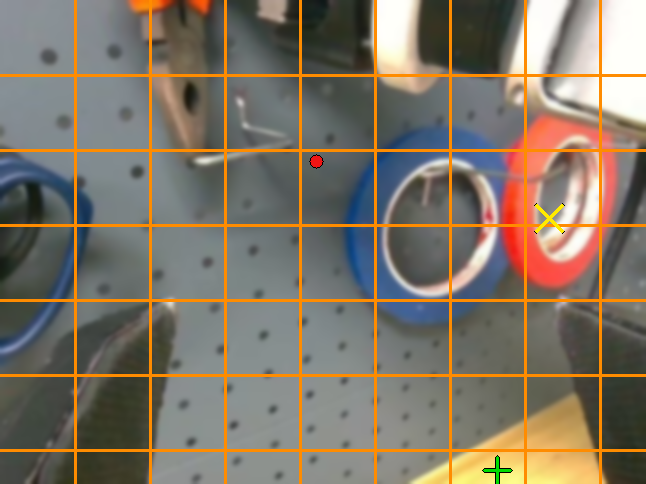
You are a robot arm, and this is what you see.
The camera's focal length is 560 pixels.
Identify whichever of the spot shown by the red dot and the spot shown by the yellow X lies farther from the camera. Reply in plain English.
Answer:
It's the spot shown by the yellow X.
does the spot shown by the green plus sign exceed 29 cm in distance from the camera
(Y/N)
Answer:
Y.
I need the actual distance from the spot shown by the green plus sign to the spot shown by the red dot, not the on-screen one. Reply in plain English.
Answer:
27.3 cm or so.
